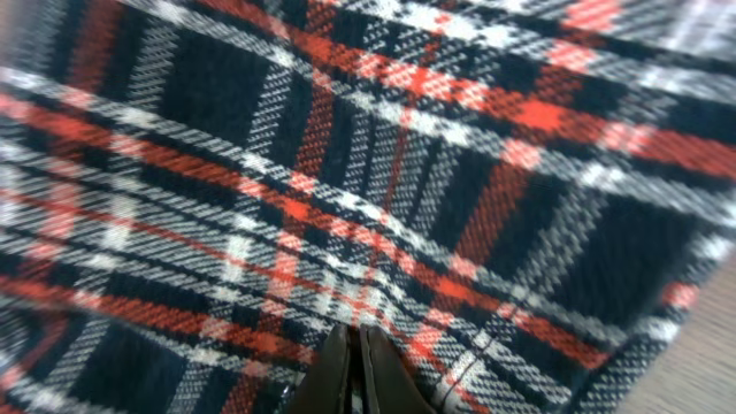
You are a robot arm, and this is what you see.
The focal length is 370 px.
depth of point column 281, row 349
Maybe 10 centimetres.
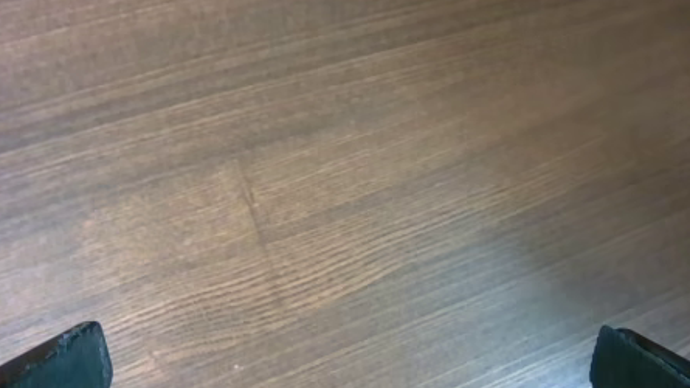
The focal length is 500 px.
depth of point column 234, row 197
Maybe 31 centimetres.
